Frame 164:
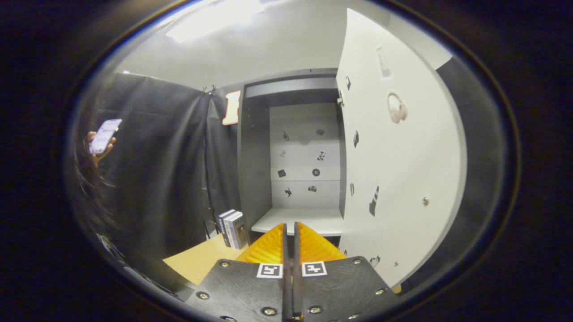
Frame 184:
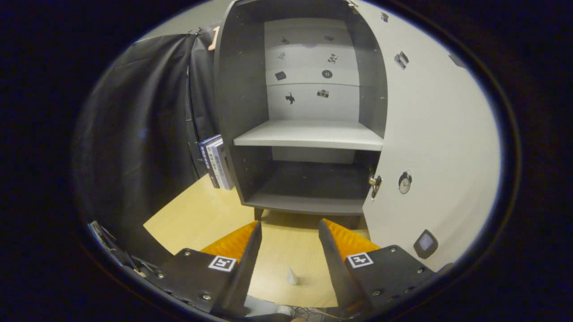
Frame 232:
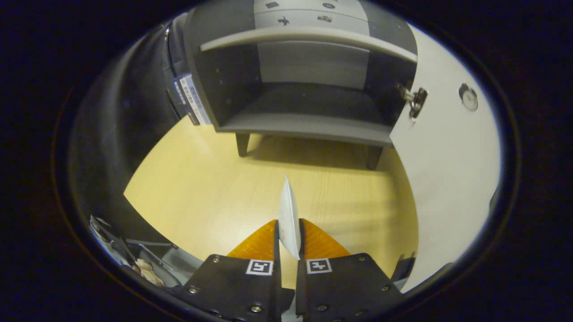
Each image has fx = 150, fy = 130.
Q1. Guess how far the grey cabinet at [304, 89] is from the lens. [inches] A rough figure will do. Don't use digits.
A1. thirteen inches

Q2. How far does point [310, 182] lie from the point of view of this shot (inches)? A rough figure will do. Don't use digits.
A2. twelve inches

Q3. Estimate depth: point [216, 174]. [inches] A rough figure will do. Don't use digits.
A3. thirteen inches

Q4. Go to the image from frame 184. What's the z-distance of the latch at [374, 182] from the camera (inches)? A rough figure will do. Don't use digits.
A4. eleven inches

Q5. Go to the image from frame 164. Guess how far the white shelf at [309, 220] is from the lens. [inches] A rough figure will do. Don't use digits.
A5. twenty-two inches

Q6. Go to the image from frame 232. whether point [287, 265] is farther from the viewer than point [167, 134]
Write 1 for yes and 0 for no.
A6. 0

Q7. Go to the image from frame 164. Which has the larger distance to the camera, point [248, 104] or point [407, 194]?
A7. point [248, 104]

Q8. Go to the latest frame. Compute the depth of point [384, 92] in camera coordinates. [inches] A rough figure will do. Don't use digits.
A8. ten inches

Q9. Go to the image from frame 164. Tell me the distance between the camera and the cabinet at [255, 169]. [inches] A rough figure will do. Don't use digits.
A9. twenty-two inches

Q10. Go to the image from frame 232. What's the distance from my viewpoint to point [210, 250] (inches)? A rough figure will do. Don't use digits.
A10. nine inches

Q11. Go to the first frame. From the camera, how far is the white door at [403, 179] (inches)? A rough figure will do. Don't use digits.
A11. five inches

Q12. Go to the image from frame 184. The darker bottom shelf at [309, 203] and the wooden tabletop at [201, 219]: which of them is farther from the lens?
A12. the wooden tabletop

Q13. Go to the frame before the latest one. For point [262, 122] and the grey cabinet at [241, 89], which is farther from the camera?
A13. point [262, 122]

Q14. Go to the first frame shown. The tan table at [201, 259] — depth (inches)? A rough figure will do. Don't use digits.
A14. twenty-one inches

